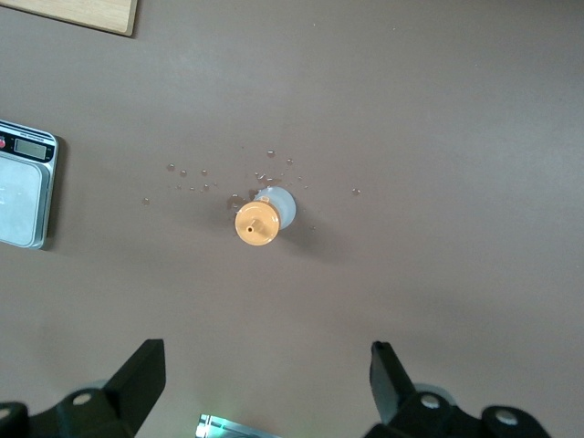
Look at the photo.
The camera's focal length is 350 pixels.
What depth would a depth sensor at the camera report for point [226, 396]?
A: 1.442 meters B: 2.162 meters C: 0.641 meters D: 0.961 meters
Answer: C
What depth would a depth sensor at the camera report for point [123, 198]?
A: 1.286 meters B: 0.600 meters
Answer: B
Depth reading at point [553, 182]?
A: 0.529 meters B: 0.308 meters C: 0.909 meters D: 0.180 meters
Answer: A
